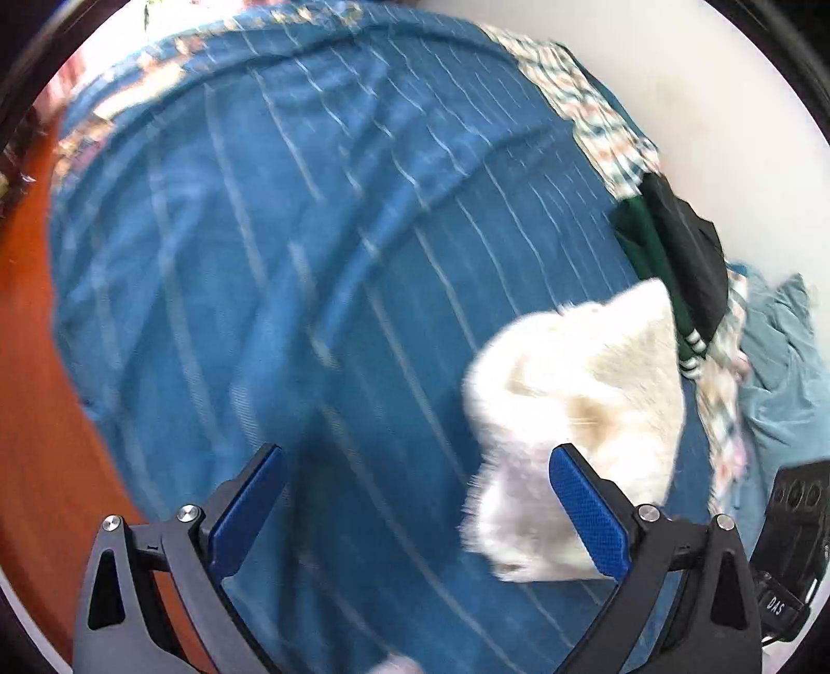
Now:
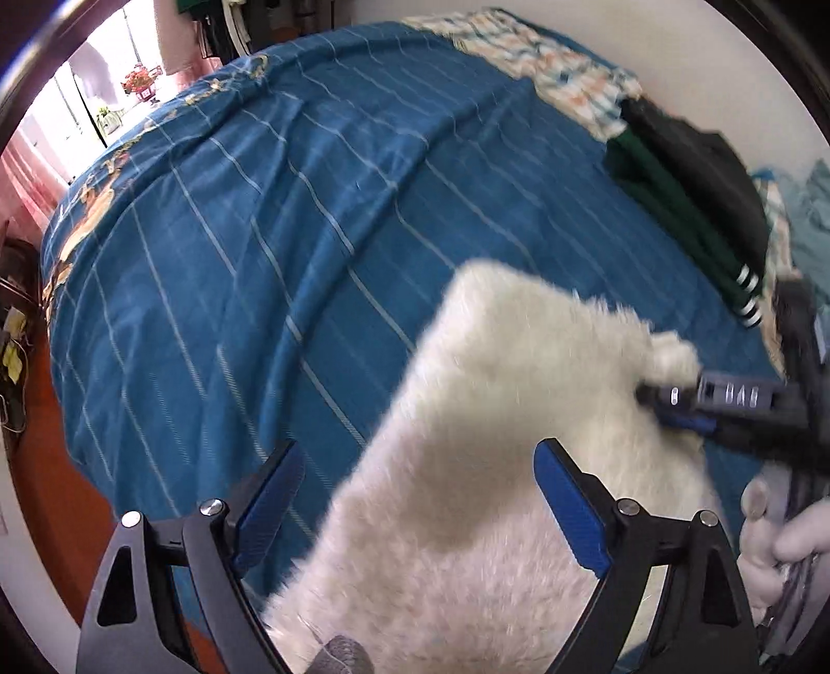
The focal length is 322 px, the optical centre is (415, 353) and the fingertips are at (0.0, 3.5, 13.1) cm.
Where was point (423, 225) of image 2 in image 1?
[474, 213]
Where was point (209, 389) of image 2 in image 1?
[274, 280]
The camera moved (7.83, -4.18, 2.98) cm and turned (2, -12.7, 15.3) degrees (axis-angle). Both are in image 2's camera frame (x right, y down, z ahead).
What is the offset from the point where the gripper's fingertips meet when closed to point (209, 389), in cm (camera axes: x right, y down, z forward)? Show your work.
Match in image 1: (274, 280)
Lens distortion: too large to triangulate
Depth ≈ 18.4 cm
Right of the camera ≈ -13.9 cm
Down from the camera ≈ 2.4 cm
From the fingertips = (right, down, depth) - fingertips = (-13.9, 2.4, 18.4) - (0.0, 3.5, 13.1) = (-13.9, -1.1, 5.3) cm
Between the fingers? no
